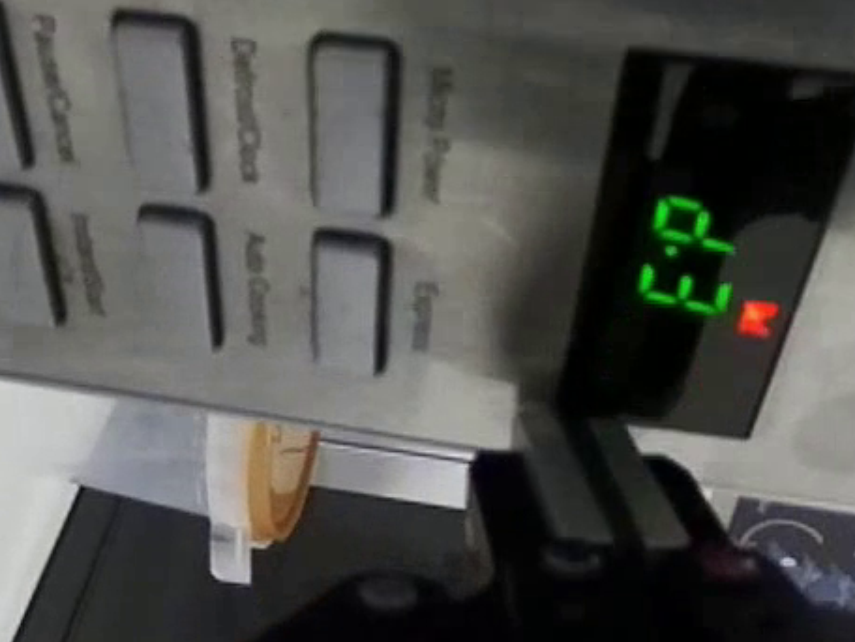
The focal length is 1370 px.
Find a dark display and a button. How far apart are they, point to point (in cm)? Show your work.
Dark display: at (730, 137), depth ≈ 14.1 cm
Button: at (355, 62), depth ≈ 14.3 cm
Offset in the image plane ≈ 3.9 cm
Depth offset = 14.3 − 14.1 = 0.2 cm
Straight-line distance = √(offset in the image plane² + depth offset²) = √(3.9² + 0.2²) = 3.9 cm
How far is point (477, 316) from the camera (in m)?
0.168
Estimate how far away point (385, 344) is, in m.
0.175
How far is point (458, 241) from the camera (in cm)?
15.9
